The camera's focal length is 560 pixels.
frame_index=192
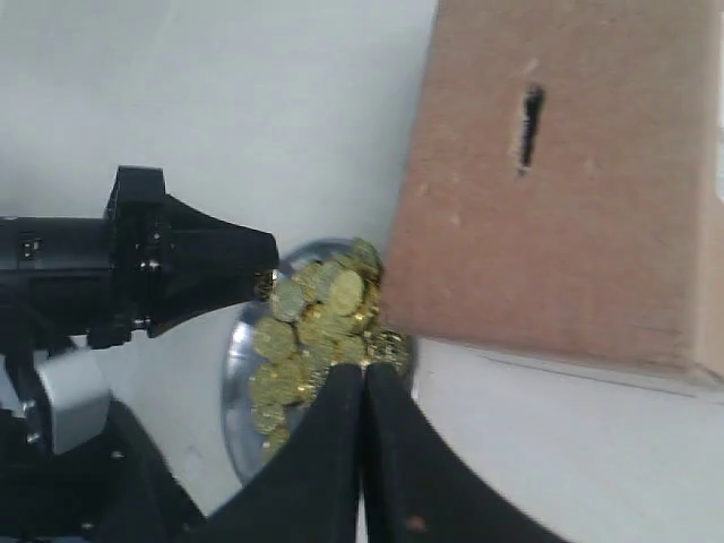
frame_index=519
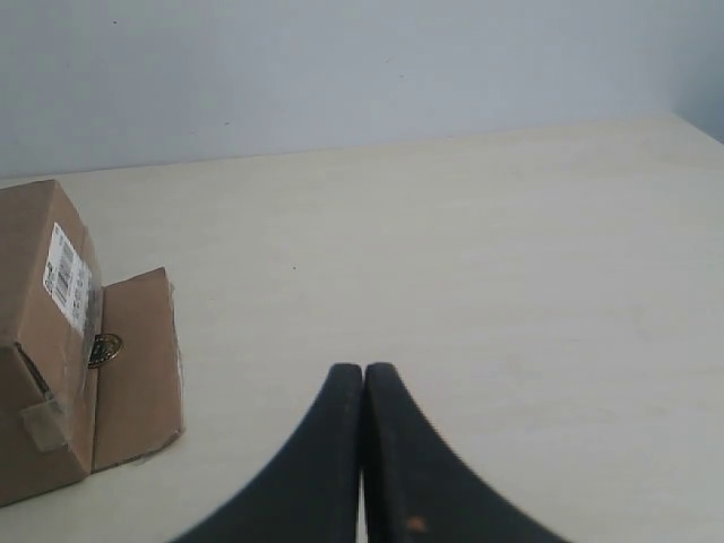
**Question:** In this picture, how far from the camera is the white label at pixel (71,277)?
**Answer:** Close to 14.3in.

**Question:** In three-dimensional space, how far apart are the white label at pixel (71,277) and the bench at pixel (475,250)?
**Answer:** It's about 12.4in.

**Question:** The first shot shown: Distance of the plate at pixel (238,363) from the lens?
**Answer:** It's roughly 18.7in from the lens.

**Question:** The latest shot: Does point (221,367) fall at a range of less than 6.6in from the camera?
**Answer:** nope

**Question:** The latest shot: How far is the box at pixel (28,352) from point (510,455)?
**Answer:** They're about 10.1in apart.

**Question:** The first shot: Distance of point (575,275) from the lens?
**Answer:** Roughly 8.4in.

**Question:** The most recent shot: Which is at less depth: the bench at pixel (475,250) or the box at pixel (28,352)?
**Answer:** Going with the box.

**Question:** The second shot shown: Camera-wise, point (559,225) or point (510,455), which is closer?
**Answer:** That's point (510,455).

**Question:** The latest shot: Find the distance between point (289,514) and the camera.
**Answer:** 2.6in.

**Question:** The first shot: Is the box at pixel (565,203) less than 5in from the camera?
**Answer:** nope

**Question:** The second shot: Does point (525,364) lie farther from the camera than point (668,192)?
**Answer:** nope

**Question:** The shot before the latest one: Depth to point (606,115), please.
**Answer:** 8.9in, roughly.

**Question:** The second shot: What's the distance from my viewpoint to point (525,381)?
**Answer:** Maybe 14.2in.

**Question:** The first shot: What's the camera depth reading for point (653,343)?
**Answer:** 7.4in from the camera.

